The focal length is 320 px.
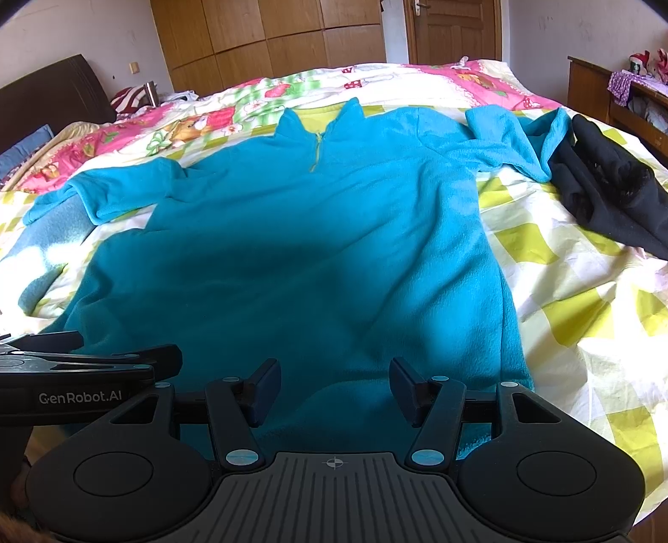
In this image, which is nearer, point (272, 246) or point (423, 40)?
point (272, 246)

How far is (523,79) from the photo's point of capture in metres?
2.03

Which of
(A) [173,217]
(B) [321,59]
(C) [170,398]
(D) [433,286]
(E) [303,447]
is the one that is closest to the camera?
(C) [170,398]

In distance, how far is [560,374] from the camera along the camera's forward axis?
154mm

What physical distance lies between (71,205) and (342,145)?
48.2 centimetres

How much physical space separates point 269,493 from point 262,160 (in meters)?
0.50

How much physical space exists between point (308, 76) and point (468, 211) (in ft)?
3.31

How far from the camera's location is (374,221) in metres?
0.32

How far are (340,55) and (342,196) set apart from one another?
211.4cm

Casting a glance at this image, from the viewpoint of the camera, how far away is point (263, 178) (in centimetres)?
43.1

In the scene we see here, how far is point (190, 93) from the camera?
5.200 feet

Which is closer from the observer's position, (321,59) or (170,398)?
(170,398)

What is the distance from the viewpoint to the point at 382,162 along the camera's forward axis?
1.318ft

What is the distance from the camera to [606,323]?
156 millimetres

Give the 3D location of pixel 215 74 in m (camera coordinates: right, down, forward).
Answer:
(-0.898, -1.513, 1.958)

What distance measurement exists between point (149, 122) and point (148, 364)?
1.37 m

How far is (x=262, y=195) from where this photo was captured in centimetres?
39.2

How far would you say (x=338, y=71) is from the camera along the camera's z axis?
1.05 meters

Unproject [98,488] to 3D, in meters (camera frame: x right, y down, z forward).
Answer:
(-0.044, 0.039, 0.035)

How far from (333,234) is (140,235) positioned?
0.726 feet

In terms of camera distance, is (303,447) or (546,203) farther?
(546,203)

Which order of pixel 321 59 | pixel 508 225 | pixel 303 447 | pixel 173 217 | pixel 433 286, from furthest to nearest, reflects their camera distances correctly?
pixel 321 59 → pixel 173 217 → pixel 508 225 → pixel 433 286 → pixel 303 447

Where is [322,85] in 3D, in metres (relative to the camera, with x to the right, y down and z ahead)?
(-0.033, -0.547, 0.818)
